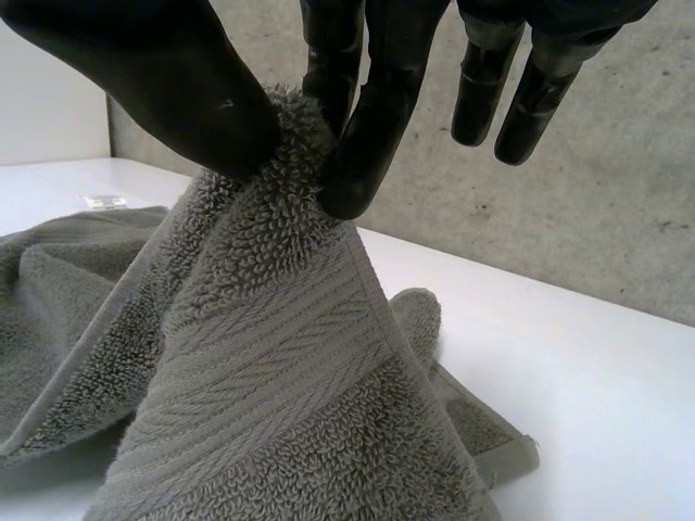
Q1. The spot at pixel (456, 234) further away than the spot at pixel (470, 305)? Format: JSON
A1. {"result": true}

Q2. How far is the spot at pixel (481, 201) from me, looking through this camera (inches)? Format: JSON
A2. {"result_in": 23}

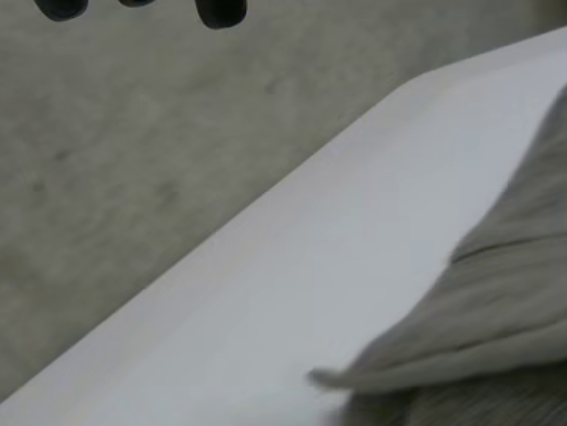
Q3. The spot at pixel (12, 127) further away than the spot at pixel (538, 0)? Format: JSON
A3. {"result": false}

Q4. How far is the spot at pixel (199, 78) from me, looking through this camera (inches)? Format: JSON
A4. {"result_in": 29}

